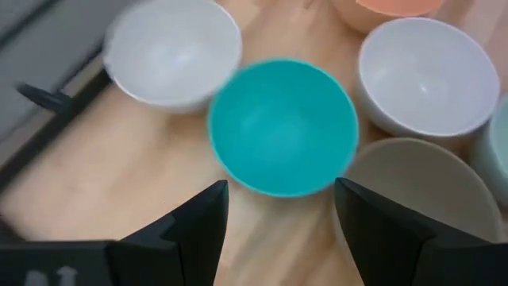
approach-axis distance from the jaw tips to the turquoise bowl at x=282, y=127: 21 cm
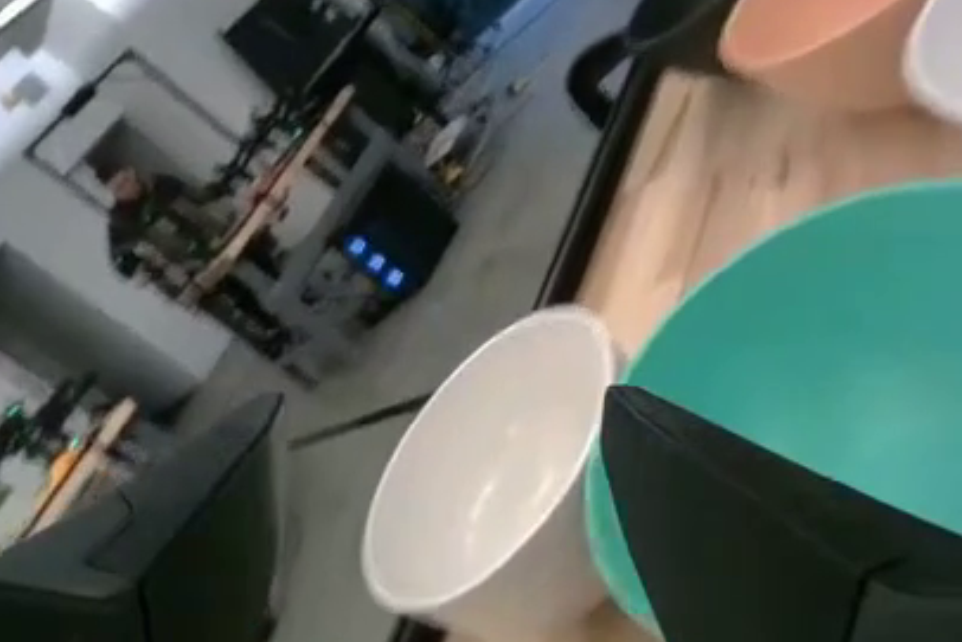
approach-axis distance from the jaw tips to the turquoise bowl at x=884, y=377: 13 cm
